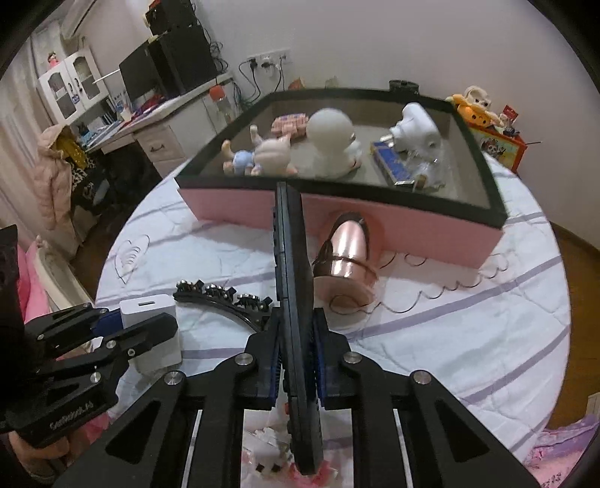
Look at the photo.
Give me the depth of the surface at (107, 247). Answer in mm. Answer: 1394 millimetres.
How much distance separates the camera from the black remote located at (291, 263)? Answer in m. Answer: 0.100 metres.
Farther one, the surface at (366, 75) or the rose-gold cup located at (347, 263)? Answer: The surface at (366, 75).
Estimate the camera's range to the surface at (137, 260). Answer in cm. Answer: 22.3 centimetres.
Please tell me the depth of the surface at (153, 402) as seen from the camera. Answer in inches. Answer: 2.0 inches.
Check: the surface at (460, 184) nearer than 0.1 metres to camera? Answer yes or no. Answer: No.
